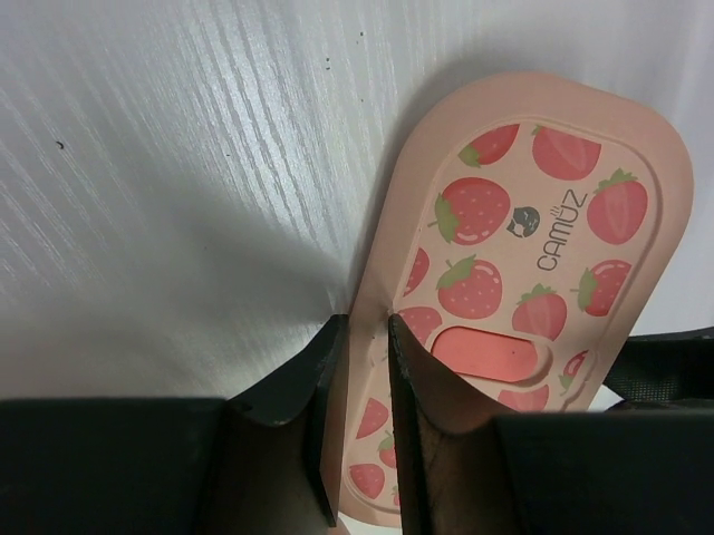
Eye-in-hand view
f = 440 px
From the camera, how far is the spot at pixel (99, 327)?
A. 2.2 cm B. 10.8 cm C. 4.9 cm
B

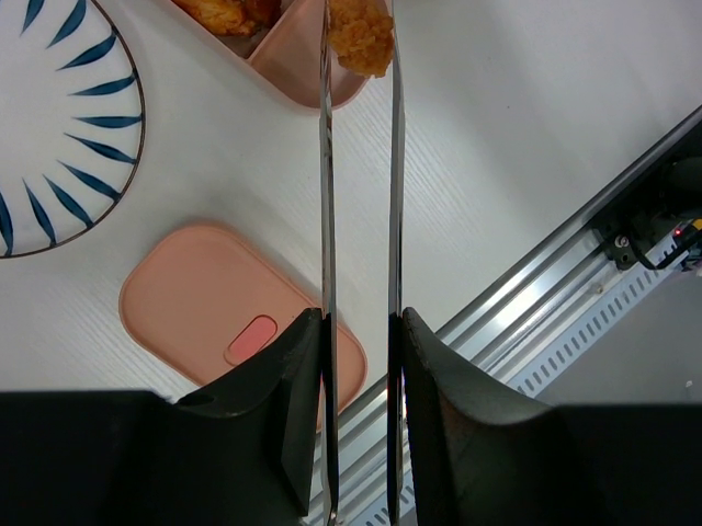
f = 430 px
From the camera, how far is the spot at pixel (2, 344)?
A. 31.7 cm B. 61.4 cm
A

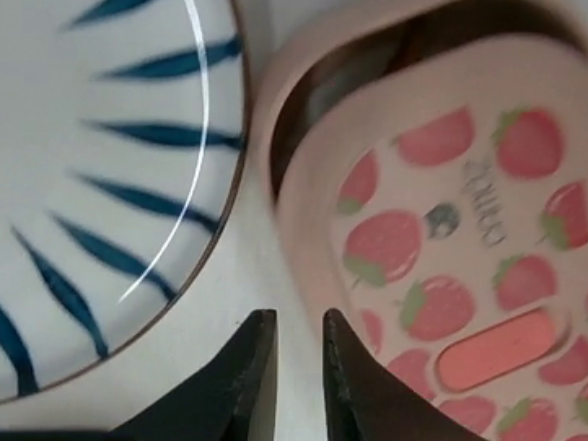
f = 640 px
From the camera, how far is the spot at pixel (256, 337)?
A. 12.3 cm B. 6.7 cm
A

